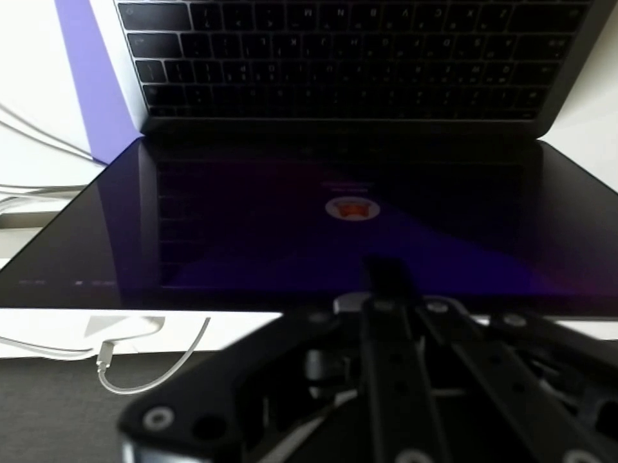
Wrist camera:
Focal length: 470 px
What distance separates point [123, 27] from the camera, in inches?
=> 11.2in
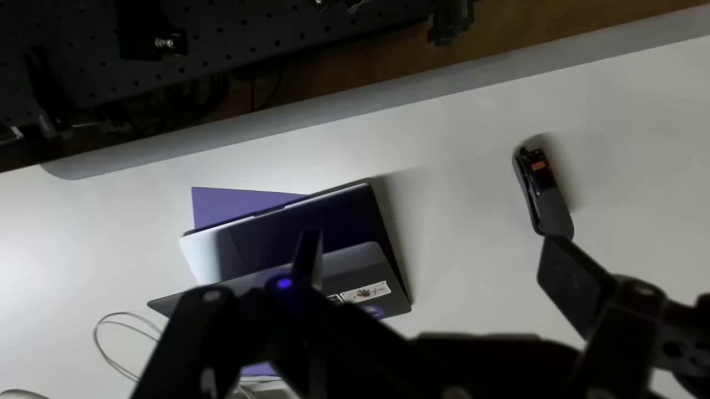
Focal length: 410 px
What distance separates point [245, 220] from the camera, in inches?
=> 23.3in
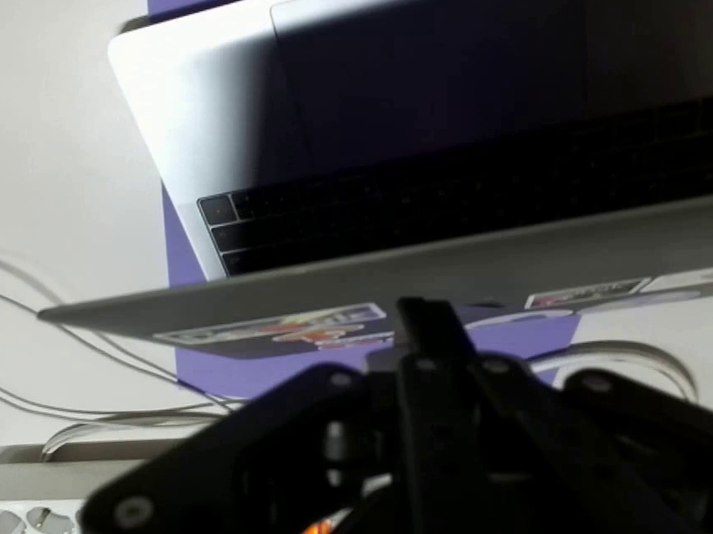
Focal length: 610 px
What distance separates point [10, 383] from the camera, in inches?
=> 17.3in
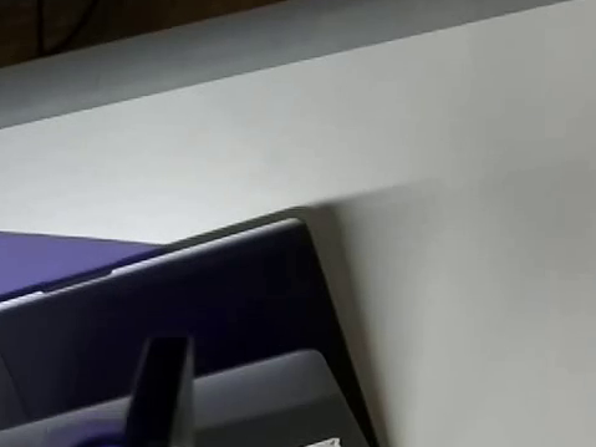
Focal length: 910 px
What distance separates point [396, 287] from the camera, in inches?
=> 22.8in
